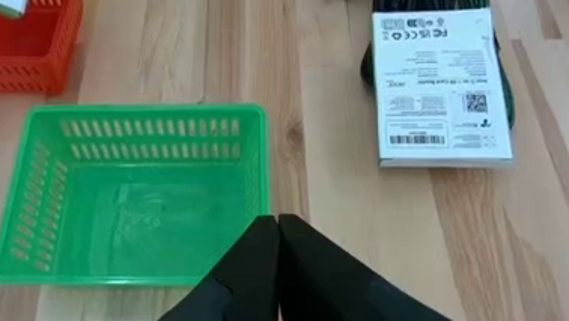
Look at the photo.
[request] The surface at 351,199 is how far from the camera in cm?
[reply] 35 cm
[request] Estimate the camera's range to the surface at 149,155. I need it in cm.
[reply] 34 cm
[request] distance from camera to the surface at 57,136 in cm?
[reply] 31 cm
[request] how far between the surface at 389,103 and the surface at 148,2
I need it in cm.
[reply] 23 cm
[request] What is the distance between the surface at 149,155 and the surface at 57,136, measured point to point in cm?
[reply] 6 cm
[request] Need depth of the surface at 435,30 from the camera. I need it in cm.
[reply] 36 cm
